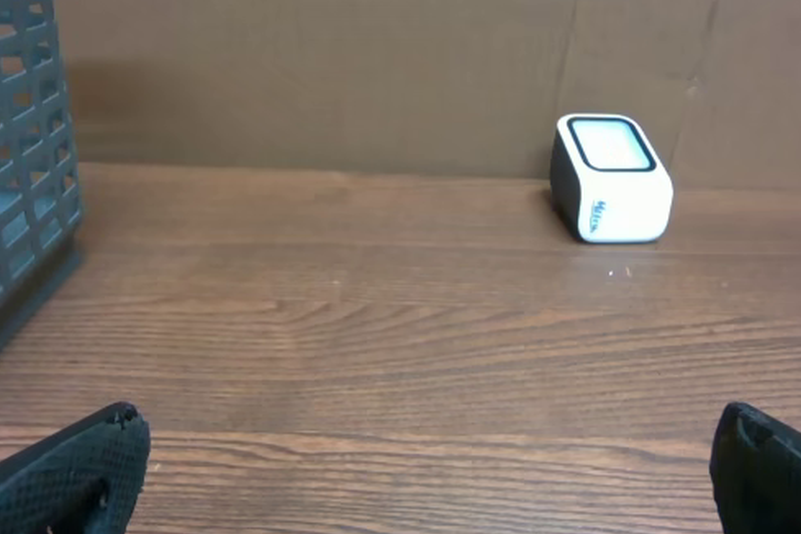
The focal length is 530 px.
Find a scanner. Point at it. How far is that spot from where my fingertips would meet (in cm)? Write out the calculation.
Where the fingertips would meet: at (416, 434), depth ≈ 9.5 cm
Scanner: at (613, 179), depth ≈ 48.6 cm
Forward = object depth − fingertip depth = 48.6 − 9.5 = 39.1 cm
Right of the fingertips ≈ 17.6 cm
Down from the fingertips ≈ -9.5 cm
Straight-line distance = √(forward² + right² + down²) = √(39.1² + 17.6² + (-9.5)²) = 43.9 cm
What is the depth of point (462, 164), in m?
0.635
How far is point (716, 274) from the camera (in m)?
0.469
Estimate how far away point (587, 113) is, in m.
0.602
